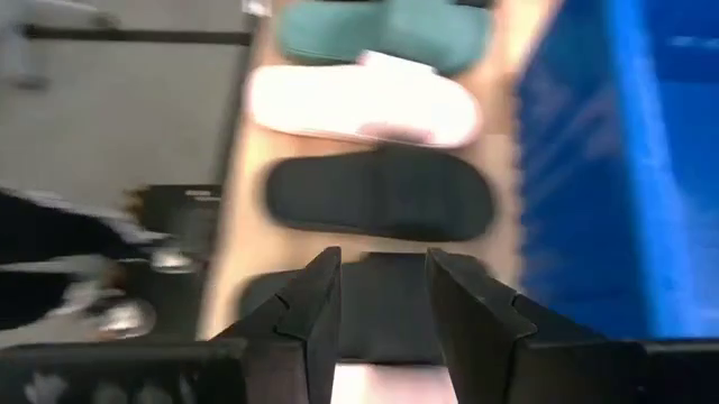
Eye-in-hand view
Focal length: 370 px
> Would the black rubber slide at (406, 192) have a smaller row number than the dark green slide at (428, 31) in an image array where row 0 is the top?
No.
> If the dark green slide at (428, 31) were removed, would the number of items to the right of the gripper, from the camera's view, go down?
Yes.
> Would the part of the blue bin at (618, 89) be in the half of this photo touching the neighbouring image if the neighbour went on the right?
Yes.
